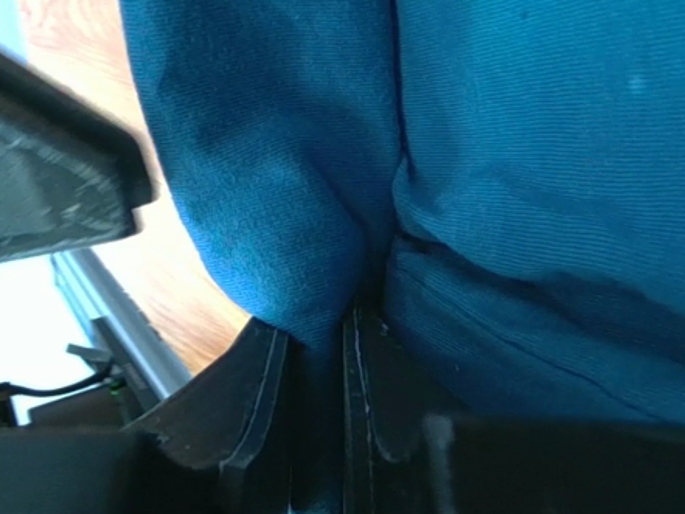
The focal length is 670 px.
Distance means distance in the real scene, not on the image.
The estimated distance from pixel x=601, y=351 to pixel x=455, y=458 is 70 millimeters.
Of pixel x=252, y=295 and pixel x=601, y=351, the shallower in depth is pixel x=601, y=351.
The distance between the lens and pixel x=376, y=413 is 83 millimeters.
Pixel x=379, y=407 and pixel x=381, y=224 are 52 millimeters apart.
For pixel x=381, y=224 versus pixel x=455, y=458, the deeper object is pixel x=381, y=224.
